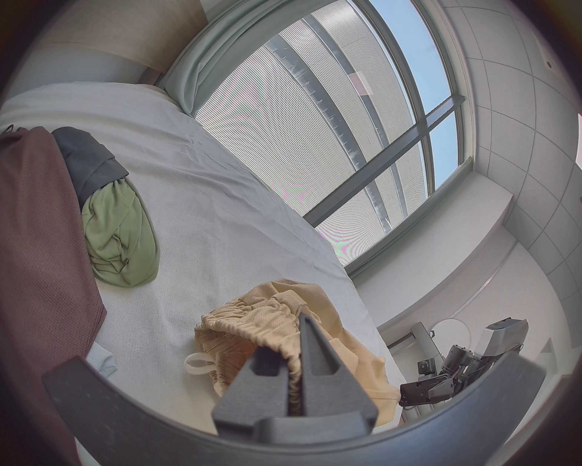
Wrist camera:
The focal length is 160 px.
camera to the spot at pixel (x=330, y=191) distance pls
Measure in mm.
~1480 mm

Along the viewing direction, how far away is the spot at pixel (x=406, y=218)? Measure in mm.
~1746 mm

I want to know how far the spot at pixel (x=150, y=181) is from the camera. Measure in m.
~0.230 m

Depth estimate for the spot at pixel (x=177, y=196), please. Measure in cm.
~27.9 cm

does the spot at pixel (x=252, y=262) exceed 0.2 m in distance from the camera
Yes

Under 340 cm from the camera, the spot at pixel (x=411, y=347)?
Yes

